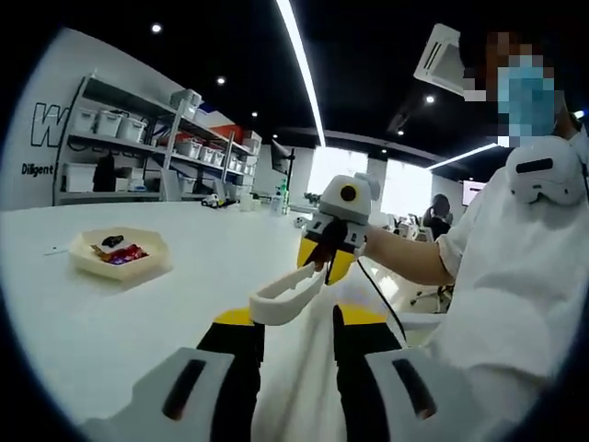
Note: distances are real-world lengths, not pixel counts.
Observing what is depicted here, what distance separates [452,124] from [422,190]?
2.81 m

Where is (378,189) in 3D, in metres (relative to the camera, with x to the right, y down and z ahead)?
(0.125, -0.049, 0.284)

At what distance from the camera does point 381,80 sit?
7.338ft

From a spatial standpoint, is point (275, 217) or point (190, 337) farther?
point (275, 217)

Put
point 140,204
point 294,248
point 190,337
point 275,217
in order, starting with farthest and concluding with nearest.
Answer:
1. point 275,217
2. point 140,204
3. point 294,248
4. point 190,337

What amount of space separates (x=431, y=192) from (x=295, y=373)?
6.53 metres

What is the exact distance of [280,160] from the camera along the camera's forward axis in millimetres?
2148

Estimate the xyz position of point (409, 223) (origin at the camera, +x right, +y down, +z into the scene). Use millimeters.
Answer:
(2930, 72, 4520)

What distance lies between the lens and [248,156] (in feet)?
14.90

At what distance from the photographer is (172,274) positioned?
0.835ft

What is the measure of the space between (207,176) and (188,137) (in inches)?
37.04

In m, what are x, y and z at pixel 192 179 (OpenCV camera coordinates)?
(-1.706, -0.668, 2.758)

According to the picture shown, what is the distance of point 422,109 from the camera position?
2570 millimetres

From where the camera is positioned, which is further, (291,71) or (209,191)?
(209,191)

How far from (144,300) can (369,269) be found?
482mm

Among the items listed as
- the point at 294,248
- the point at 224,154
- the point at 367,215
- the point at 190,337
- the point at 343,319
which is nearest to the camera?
the point at 343,319

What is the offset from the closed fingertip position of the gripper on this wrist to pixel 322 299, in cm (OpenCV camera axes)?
(4.0, 7.3, 16.0)

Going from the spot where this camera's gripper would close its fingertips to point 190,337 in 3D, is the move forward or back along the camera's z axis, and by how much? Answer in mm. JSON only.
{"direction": "forward", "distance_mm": 20}

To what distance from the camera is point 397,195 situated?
5268 millimetres

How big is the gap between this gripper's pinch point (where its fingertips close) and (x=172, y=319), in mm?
151

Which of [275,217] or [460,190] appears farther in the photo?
[460,190]

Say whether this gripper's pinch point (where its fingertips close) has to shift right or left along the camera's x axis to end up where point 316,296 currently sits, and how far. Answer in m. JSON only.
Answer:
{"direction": "right", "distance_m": 0.030}

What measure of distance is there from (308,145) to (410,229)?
3759 mm

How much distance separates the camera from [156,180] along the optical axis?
7.534 feet

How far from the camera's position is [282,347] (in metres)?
0.17

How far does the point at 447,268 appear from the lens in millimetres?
311

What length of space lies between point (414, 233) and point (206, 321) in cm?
423.3
